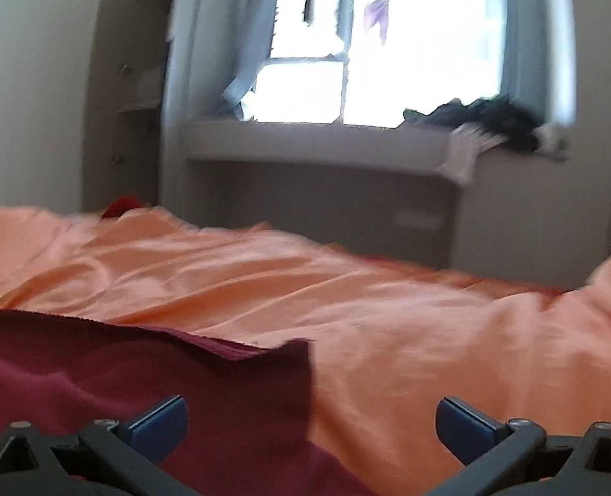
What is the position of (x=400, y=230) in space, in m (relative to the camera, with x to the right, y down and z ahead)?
(0.542, -0.108, 2.186)

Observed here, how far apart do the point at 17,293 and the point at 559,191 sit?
1815 mm

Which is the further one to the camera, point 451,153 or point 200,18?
point 200,18

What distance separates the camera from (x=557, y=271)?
4.812ft

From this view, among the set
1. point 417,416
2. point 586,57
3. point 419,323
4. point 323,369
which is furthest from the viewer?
point 586,57

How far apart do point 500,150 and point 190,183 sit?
1522 mm

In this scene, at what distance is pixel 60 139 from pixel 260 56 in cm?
121.5

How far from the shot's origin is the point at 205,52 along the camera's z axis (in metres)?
1.910

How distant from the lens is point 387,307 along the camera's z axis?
41.7 cm

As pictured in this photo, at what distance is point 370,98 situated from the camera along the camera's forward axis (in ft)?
7.734

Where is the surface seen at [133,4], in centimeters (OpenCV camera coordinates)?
(-103.7, -154.6, 188.0)

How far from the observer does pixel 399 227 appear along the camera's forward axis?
2183 millimetres

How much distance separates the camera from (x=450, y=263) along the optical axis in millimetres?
1625

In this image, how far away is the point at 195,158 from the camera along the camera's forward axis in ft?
6.367

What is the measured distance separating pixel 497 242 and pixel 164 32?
7.680ft

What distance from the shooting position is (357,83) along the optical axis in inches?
91.87

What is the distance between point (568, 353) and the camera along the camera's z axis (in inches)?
9.31

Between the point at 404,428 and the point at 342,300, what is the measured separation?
0.249 meters

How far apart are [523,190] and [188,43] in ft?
5.704

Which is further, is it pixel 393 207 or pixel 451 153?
pixel 393 207

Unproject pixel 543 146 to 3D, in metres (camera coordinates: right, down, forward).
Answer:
(1.025, -0.482, 1.433)

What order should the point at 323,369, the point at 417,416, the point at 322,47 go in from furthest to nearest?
the point at 322,47 > the point at 323,369 > the point at 417,416

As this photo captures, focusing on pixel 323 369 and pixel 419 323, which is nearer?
pixel 323 369
